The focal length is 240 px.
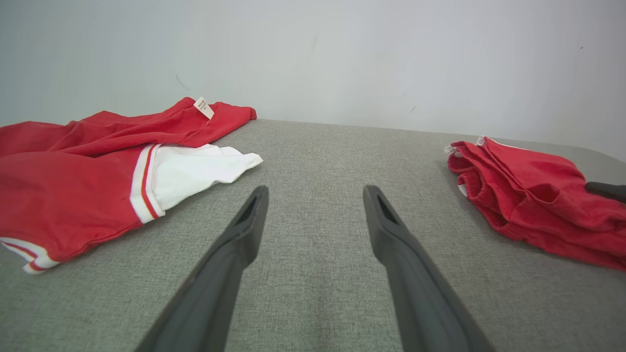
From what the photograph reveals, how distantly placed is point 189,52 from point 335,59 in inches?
12.42

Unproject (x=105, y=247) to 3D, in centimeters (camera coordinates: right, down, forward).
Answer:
(-15.7, 6.1, 17.8)

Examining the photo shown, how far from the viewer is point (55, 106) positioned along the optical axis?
0.555 metres

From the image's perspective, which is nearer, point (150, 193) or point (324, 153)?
point (150, 193)

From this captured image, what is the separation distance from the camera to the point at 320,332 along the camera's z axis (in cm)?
14.4

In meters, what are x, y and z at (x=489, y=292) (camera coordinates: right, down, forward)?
(0.133, 0.091, 0.169)

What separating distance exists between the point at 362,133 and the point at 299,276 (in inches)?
11.00

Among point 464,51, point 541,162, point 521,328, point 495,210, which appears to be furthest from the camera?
point 464,51

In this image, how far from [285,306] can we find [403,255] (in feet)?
0.375

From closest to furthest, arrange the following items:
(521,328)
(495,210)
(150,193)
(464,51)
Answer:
(521,328) → (150,193) → (495,210) → (464,51)

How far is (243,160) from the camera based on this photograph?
0.250 metres

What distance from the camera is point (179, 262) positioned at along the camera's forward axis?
173mm

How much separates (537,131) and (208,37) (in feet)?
2.799

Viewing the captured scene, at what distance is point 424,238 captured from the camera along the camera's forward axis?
0.203m

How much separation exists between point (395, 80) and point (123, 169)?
1.754ft

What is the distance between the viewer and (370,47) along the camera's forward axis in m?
0.508

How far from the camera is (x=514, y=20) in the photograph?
481 mm

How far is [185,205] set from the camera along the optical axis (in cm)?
21.6

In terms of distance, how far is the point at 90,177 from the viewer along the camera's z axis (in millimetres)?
190

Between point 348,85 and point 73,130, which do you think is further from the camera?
point 348,85

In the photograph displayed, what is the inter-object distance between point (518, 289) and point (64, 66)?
0.857 meters

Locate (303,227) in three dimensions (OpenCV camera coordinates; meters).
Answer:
(-0.005, 0.050, 0.203)

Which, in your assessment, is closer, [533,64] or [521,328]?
[521,328]
